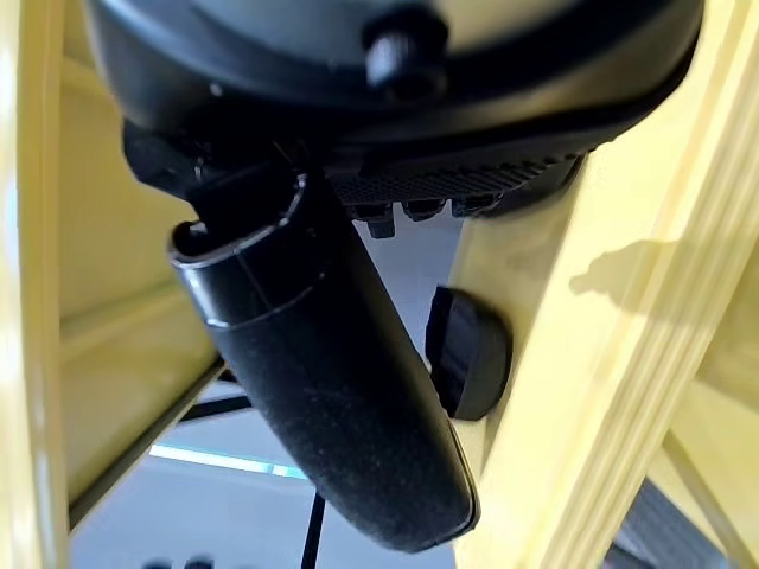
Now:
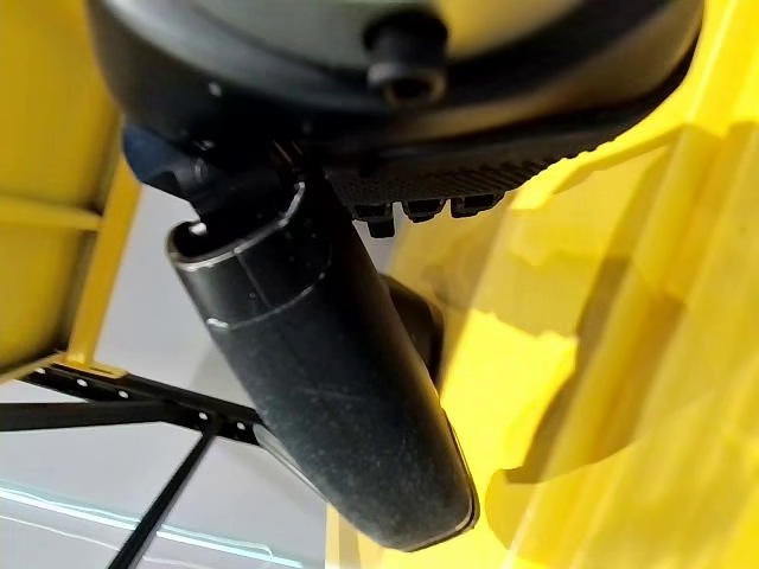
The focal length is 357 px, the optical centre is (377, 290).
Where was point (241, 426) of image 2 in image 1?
hidden
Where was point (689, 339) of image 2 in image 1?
[630, 385]
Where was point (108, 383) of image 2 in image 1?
hidden
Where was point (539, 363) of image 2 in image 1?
[565, 384]
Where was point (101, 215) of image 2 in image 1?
hidden
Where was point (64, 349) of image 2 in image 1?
hidden
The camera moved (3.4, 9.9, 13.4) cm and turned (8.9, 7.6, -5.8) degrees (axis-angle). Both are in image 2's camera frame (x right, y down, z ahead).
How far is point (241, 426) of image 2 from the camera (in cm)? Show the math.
Match in image 1: hidden, so can't triangulate
Estimated depth ≈ 61.6 cm
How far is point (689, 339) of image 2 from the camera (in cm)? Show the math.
Match in image 1: (630, 385)
Lens distortion: small
Without the rotation = (630, 385) rotated by (-8.9, -7.6, 5.8) degrees = (564, 460)
Shift in x = 564 − 689 = -125 px
Pixels from centre = 564 − 377 = 187 px
Depth = (focal length × move right − pixels from centre × move ahead) ÷ shift = (357 × 3.4 − 187 × 13.4) ÷ (-125) = (1213.8 − 2505.8) ÷ (-125) = -1292 ÷ (-125) = 10.3 cm
